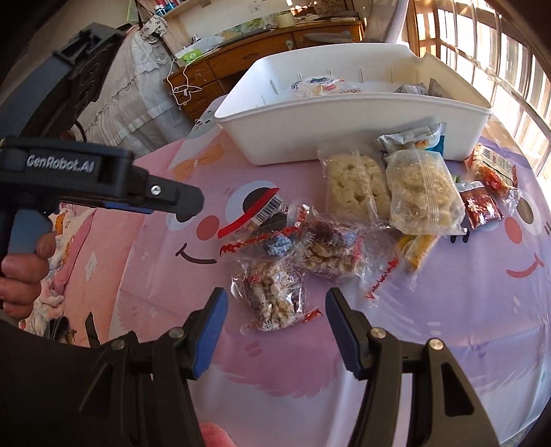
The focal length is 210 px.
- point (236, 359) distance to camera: 16.5 cm.
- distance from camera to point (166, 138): 124.7 cm.
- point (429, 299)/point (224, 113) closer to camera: Point (429, 299).
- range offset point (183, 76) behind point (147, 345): 81.8 cm.
